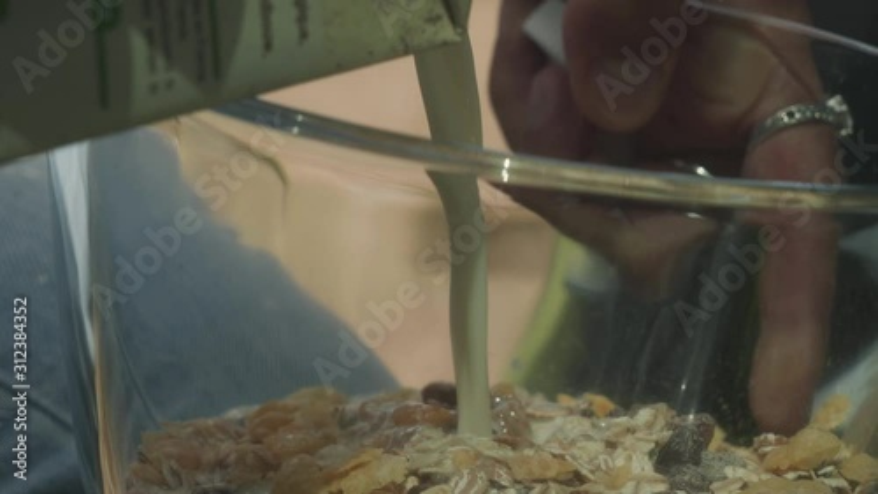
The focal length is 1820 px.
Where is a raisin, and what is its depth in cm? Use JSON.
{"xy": [685, 443], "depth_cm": 30.9}
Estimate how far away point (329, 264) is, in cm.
29.0
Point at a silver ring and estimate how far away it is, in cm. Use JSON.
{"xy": [806, 115], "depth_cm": 43.0}
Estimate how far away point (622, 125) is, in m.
0.463
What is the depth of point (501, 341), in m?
0.313
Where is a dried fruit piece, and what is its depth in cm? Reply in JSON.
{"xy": [805, 450], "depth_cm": 30.4}
